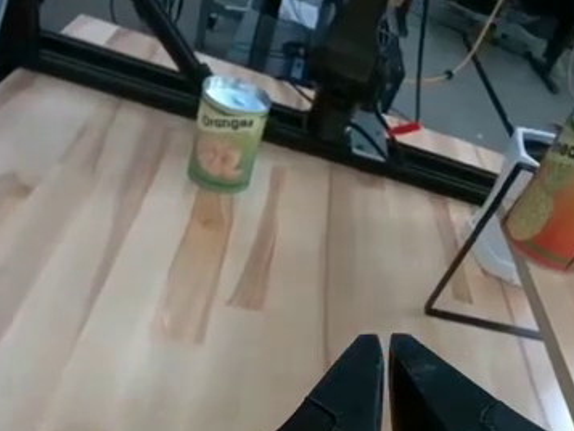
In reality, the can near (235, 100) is 6.2cm wide.
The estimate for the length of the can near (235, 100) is 11.2cm.
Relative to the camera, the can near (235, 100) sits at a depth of 50.1cm.
